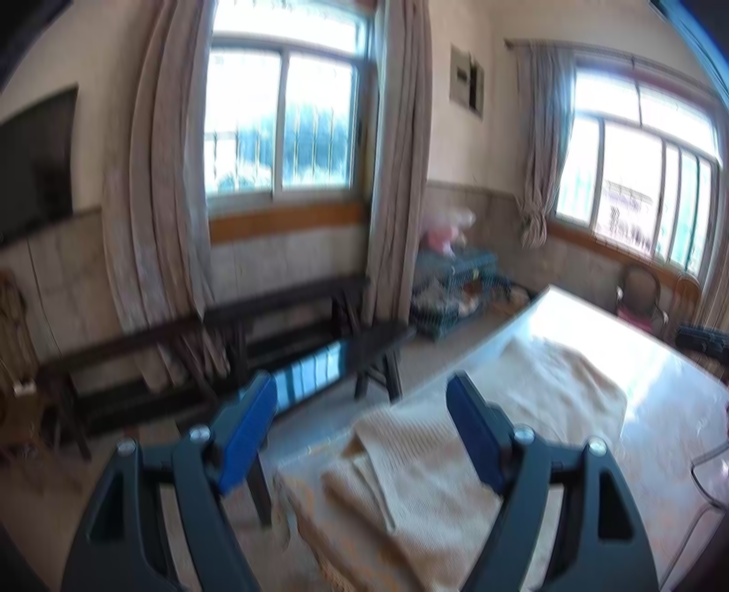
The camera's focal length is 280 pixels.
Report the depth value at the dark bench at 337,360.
88 cm

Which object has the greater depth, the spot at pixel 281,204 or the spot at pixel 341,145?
The spot at pixel 341,145

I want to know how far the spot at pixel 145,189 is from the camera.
71 cm

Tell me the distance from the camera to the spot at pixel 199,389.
107 cm

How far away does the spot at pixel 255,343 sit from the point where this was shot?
135 cm

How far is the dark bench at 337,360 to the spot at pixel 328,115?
135 cm

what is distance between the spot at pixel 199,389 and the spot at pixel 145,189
87 cm

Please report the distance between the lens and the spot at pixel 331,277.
154 cm

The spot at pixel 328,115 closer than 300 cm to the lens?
Yep

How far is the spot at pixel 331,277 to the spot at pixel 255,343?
54 cm

